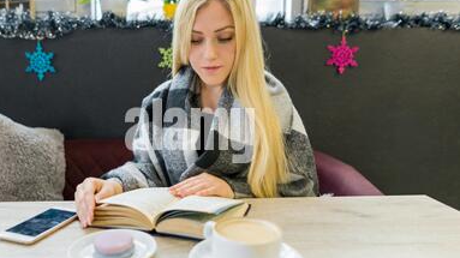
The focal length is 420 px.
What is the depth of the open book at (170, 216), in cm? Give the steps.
Edge pixels: (102, 200), (240, 217)
Physical size ≈ 27.1 cm
Size in the image = √((240 - 102)² + (217 - 200)²) = 139 px
Distance = focal length · physical size / size in the image = 420 · 27.1 / 139 = 81.9 cm
